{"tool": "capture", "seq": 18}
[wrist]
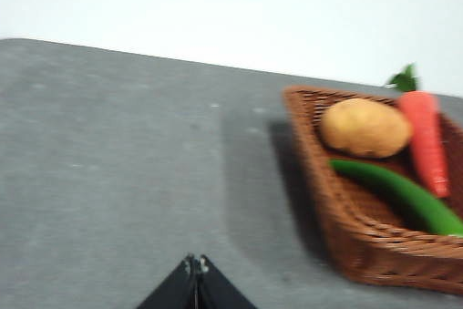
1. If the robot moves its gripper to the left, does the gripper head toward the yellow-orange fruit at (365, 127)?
no
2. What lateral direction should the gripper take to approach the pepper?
right
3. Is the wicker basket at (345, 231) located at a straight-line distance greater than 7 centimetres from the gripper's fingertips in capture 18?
yes
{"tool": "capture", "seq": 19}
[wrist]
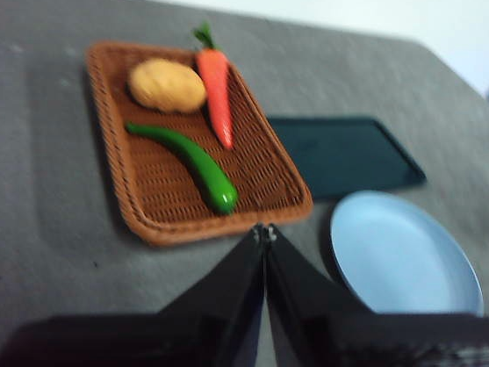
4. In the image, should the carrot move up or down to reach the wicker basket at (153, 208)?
down
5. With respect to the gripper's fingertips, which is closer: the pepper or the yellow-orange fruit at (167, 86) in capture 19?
pepper
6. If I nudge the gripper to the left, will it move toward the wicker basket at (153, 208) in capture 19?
yes
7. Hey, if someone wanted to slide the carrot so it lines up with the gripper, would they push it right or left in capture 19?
right
